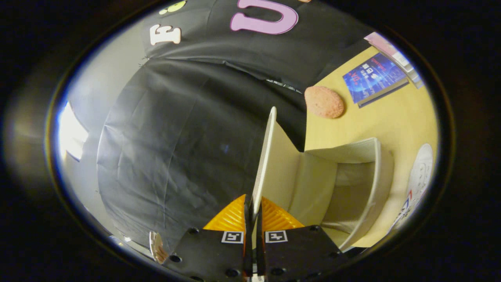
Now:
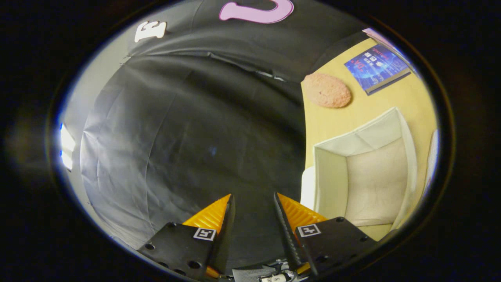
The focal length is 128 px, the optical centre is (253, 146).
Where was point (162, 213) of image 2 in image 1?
[178, 198]
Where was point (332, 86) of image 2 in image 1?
[327, 99]
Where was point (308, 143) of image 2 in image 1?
[306, 148]
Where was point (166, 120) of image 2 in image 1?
[188, 121]
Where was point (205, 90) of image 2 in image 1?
[221, 97]
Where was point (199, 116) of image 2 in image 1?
[215, 119]
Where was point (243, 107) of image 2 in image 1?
[253, 113]
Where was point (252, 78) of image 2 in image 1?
[262, 86]
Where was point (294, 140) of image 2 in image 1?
[296, 143]
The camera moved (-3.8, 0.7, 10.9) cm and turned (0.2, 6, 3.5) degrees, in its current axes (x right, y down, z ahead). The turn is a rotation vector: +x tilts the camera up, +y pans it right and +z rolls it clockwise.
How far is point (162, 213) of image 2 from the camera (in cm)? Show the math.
Same point in image 1: (178, 198)
Lens distortion: too large to triangulate
Depth by eye ≈ 37.2 cm
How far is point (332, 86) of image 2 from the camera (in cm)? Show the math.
Same point in image 1: (327, 99)
Lens distortion: too large to triangulate
Depth by eye ≈ 31.8 cm
